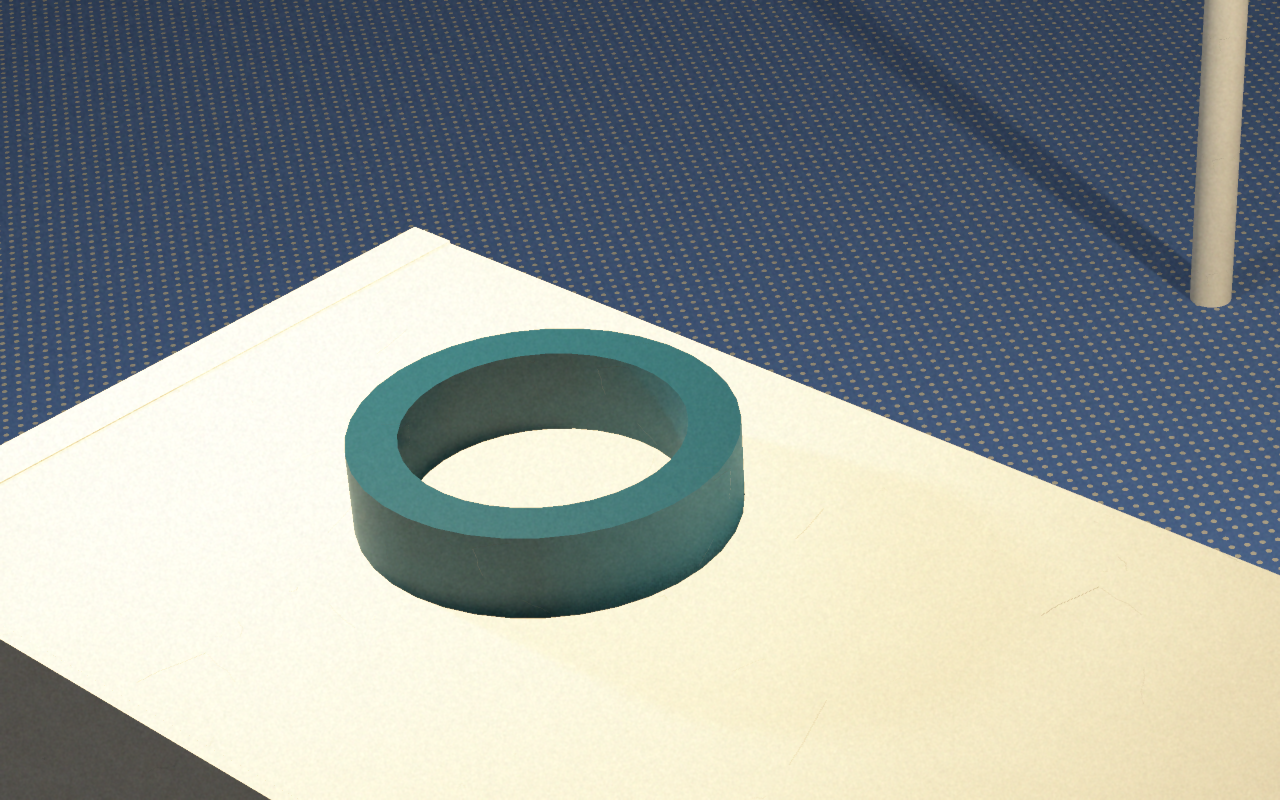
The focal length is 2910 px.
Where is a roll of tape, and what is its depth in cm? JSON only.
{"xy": [553, 541], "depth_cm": 71.4}
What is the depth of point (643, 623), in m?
0.721
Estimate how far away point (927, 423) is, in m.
1.880
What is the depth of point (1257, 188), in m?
2.133
